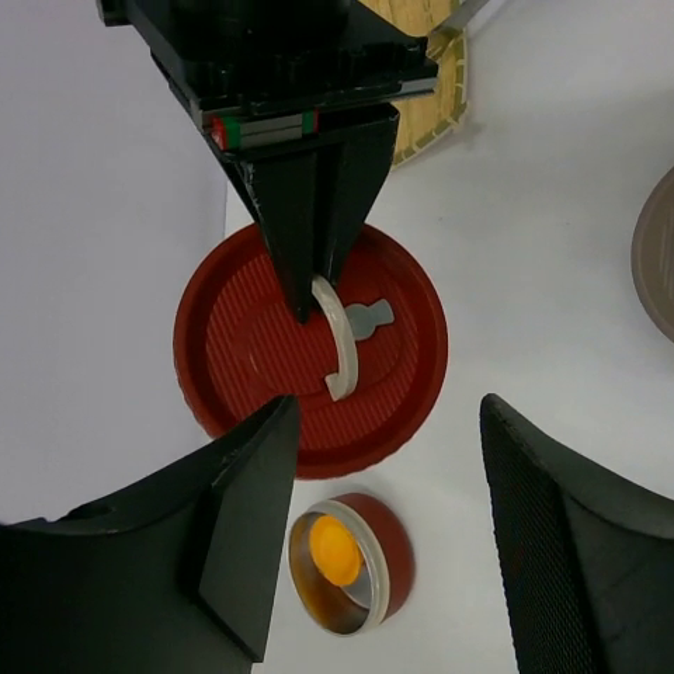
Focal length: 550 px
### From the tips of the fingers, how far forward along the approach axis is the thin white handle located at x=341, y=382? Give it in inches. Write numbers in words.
Two inches

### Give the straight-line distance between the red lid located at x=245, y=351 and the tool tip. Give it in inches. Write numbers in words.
Four inches

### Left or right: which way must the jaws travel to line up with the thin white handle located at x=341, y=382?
Left

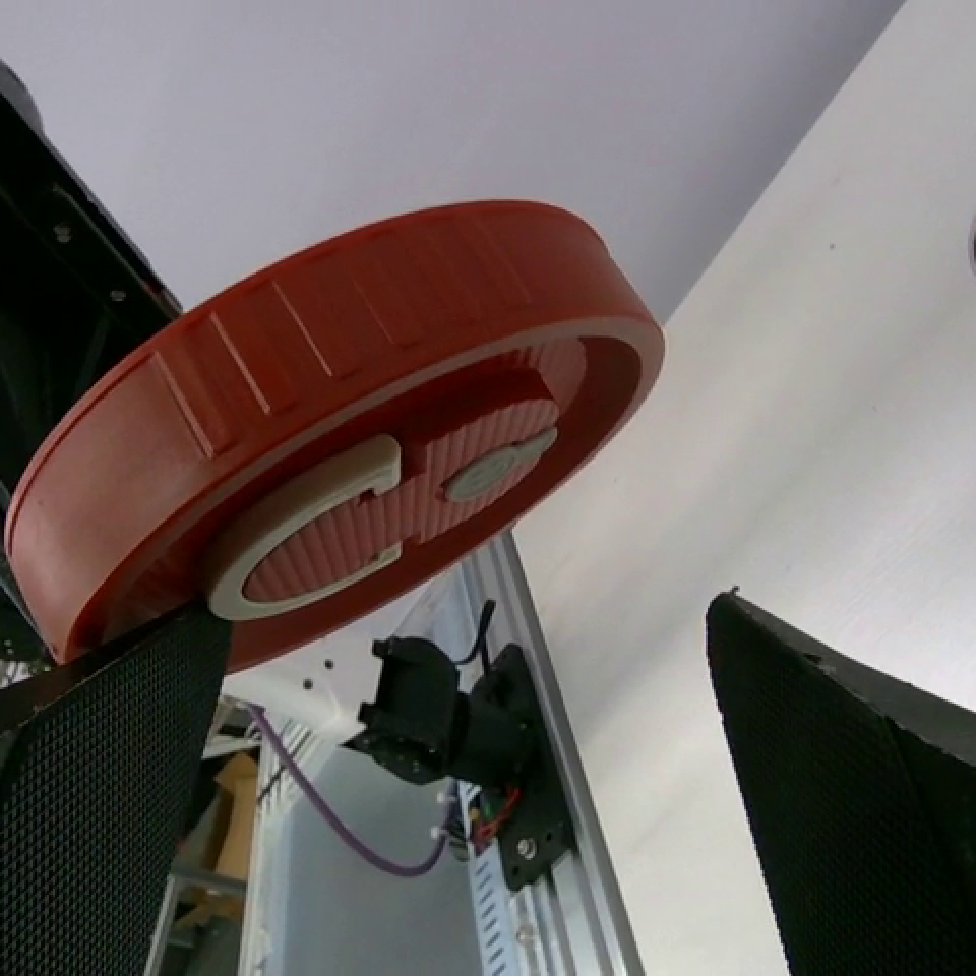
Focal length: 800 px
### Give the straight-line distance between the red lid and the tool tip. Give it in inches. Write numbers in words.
Two inches

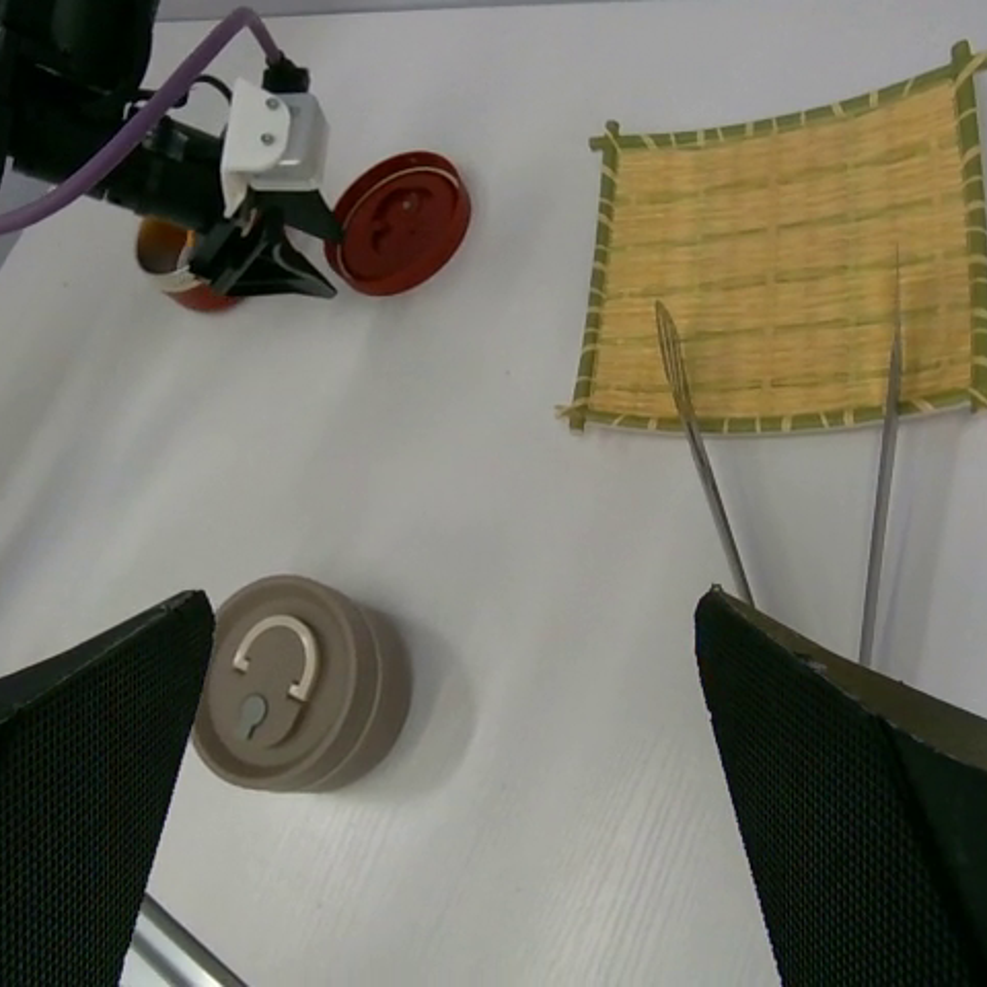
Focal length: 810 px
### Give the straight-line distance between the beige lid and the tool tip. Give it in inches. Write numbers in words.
Twelve inches

